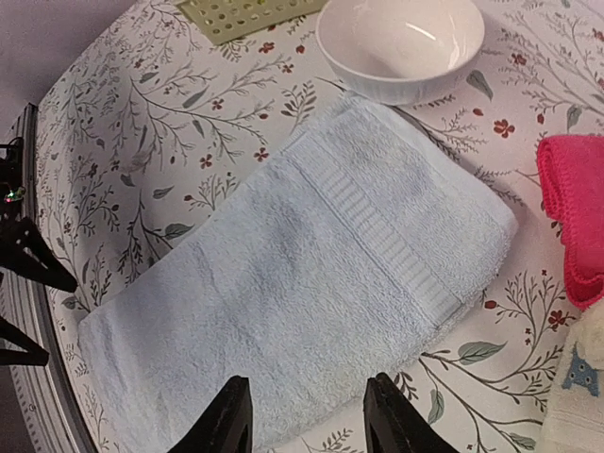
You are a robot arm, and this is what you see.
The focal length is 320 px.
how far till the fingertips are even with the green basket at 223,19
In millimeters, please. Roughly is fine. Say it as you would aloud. Two hundred eighty-one millimetres.
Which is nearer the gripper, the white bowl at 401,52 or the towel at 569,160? The towel.
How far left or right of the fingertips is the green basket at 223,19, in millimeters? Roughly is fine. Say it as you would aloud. Left: eighty-three millimetres.
